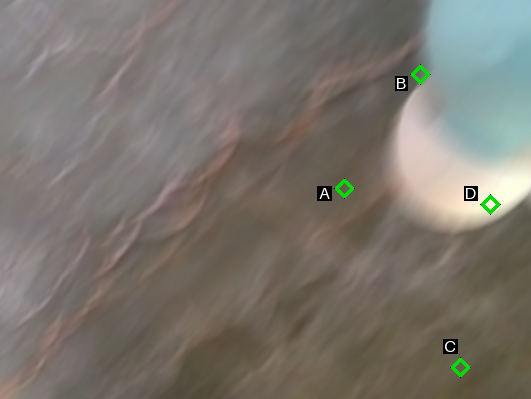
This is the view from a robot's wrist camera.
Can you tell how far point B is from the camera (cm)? 7.3 cm
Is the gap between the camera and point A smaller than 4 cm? nope
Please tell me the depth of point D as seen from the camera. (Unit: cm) 6.7 cm
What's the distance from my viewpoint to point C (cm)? 8.2 cm
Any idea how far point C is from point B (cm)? 3.0 cm
